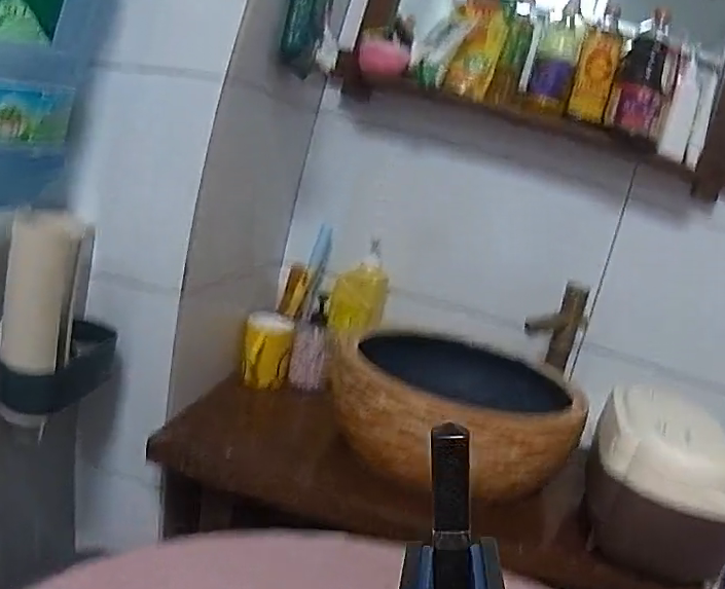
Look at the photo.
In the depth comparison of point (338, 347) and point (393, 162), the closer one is point (338, 347).
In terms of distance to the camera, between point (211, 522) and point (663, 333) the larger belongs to point (663, 333).
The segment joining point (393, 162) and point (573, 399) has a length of 54.4 centimeters.
